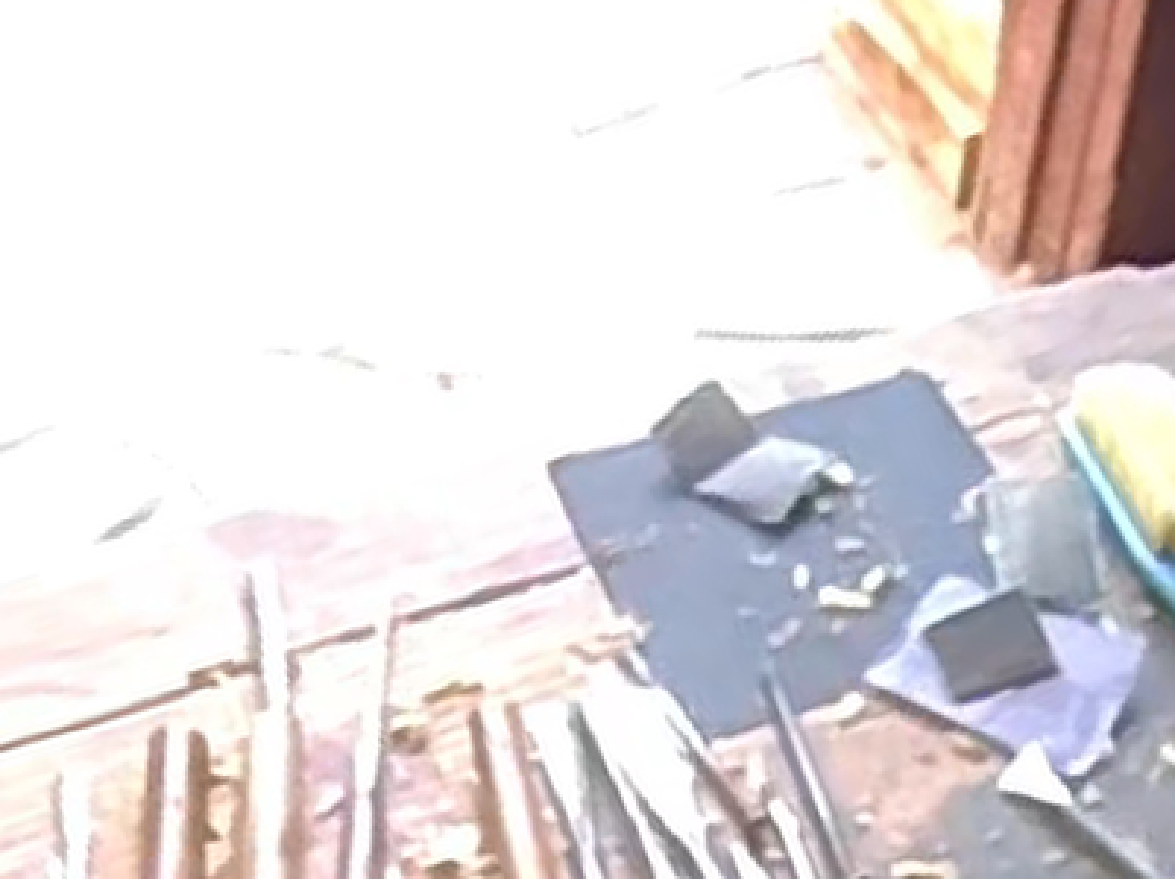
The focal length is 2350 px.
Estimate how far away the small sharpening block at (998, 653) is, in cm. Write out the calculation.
Edges: (939, 671), (1042, 623)
Real size ≈ 3.5 cm
Apparent size = √((1042 − 939)² + (671 − 623)²) = 114 px
Depth = focal length × real size / apparent size = 2350 × 3.5 / 114 = 72.1 cm
